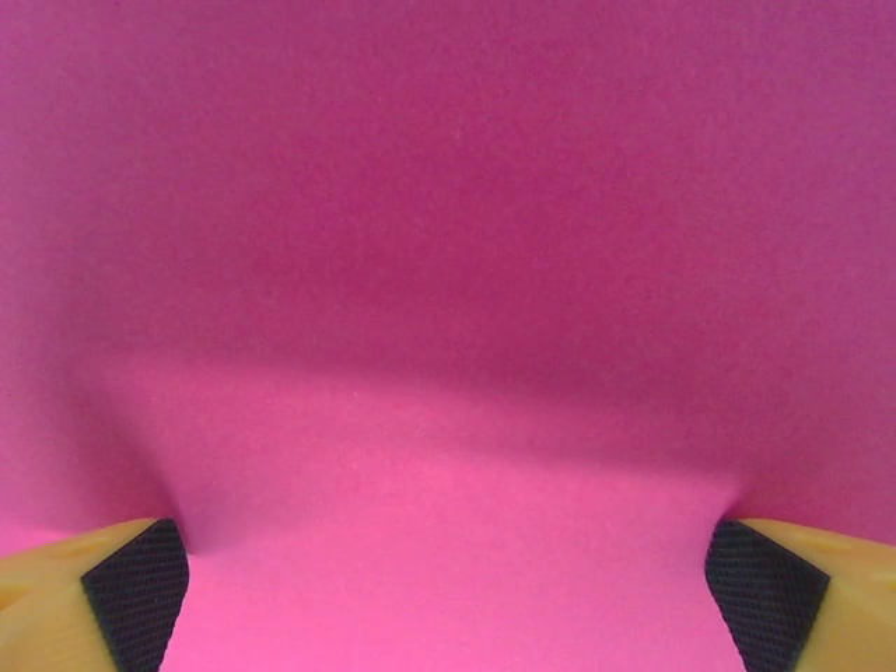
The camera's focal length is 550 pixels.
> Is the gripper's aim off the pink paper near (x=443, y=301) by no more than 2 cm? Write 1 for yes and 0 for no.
0
